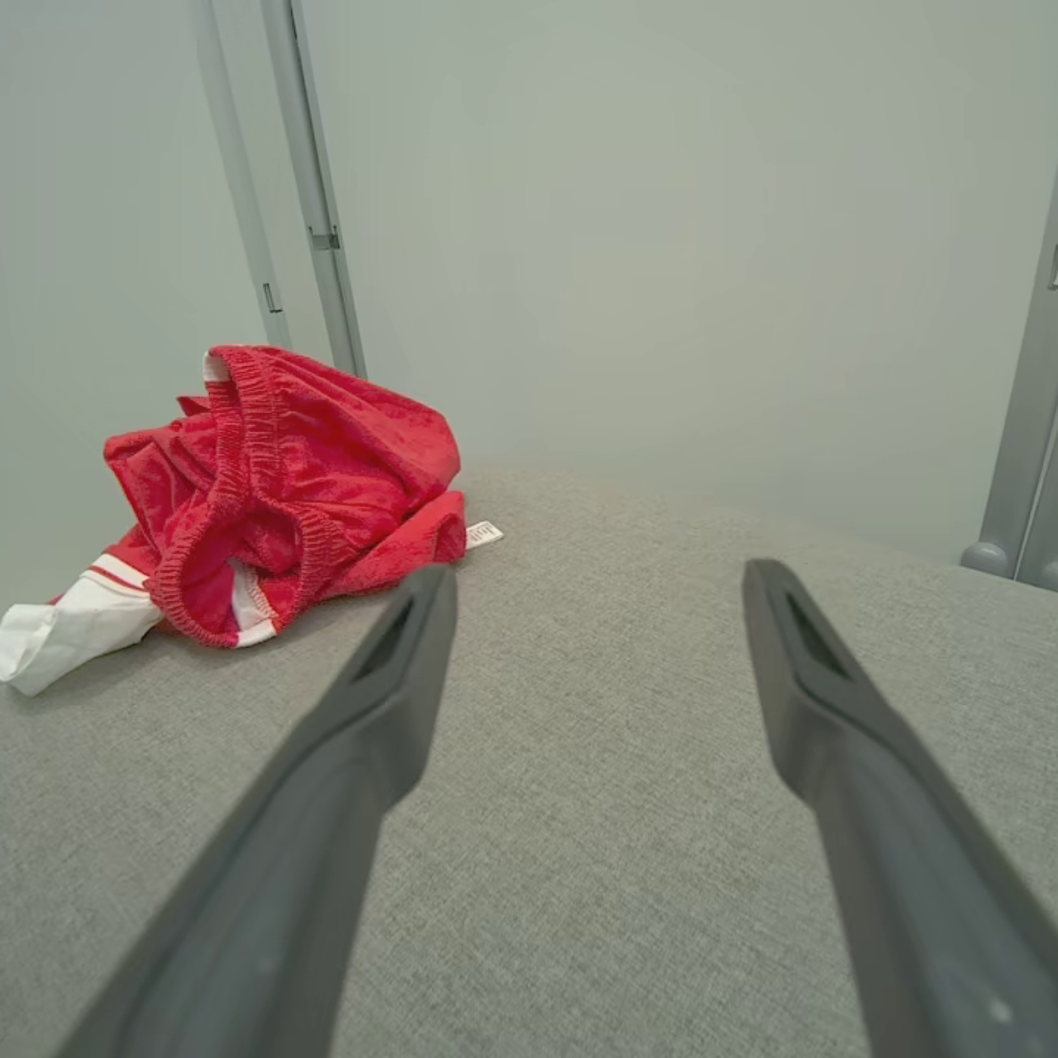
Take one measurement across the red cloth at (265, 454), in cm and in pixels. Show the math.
Actual span ≈ 14.6 cm
Opposite edges: (223, 347), (322, 598)
Span in pixels = √((322 - 223)² + (598 - 347)²) = 270 px
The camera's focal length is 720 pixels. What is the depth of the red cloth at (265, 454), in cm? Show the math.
Distance = focal length × actual span / span in pixels = 720 × 14.6 / 270 = 38.9 cm
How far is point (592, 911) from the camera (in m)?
0.222
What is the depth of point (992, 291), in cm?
58.8
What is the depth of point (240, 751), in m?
0.299
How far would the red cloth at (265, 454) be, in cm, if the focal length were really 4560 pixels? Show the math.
Distance = focal length × actual span / span in pixels = 4560 × 14.6 / 270 = 246.6 cm
